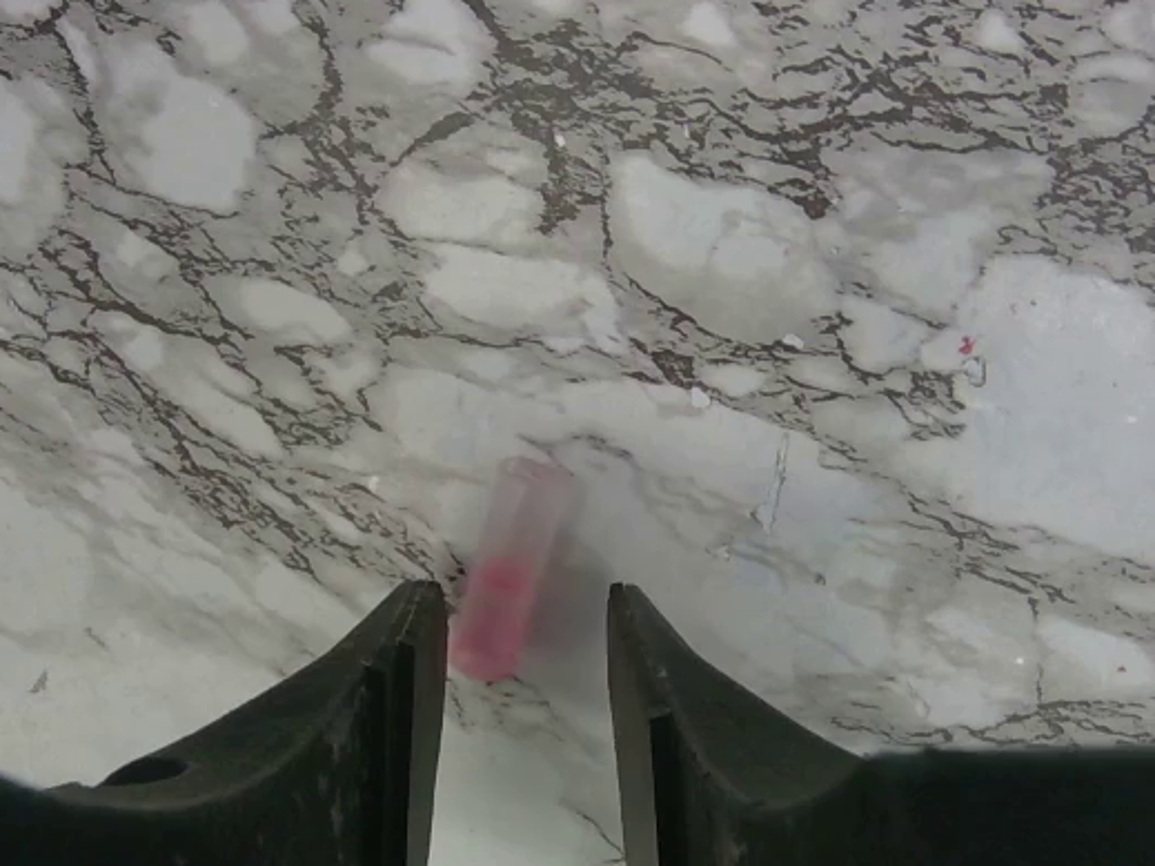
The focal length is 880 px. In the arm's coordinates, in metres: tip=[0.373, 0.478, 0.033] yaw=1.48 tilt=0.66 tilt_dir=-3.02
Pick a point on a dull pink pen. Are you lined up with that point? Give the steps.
Dull pink pen: at (532, 490)
Where the gripper would land if it went straight down: (535, 582)
Offset right in the image ≈ 0.000 m
Offset up in the image ≈ 0.017 m
Image right, in the arm's axes = (cos(yaw), sin(yaw)) = (cos(1.48), sin(1.48)) = (0.091, 0.996)
Image up, in the arm's axes = (-sin(yaw), cos(yaw)) = (-0.996, 0.091)
Move = offset right · image right + offset up · image up = 0.000 · (0.091, 0.996) + 0.017 · (-0.996, 0.091) = (-0.017, 0.002) m
Goal = tip + move = (0.373, 0.478) + (-0.017, 0.002) = (0.356, 0.480) m
Length of the move = √((-0.017)² + 0.002²) = 0.017 m
Lined up (within 0.02 m)? 0.017 < 0.02, so yes
